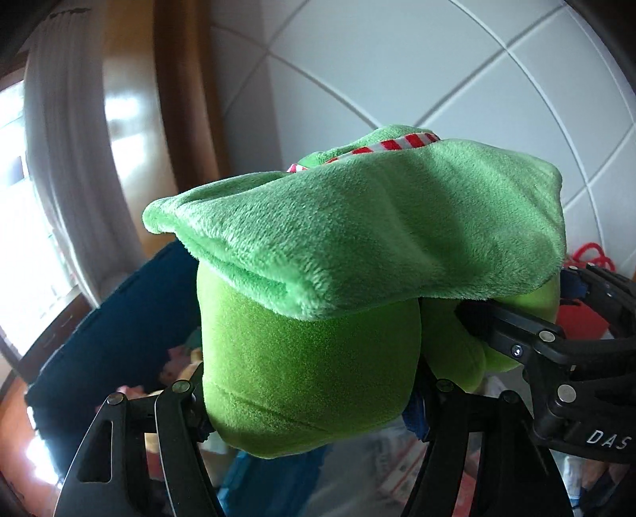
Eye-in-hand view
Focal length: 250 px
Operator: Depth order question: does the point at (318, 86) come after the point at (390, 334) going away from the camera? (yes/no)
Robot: yes
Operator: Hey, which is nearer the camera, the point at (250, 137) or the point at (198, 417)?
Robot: the point at (198, 417)
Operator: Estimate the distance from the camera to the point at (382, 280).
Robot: 5.8 centimeters
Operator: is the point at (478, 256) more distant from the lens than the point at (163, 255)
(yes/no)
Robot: no
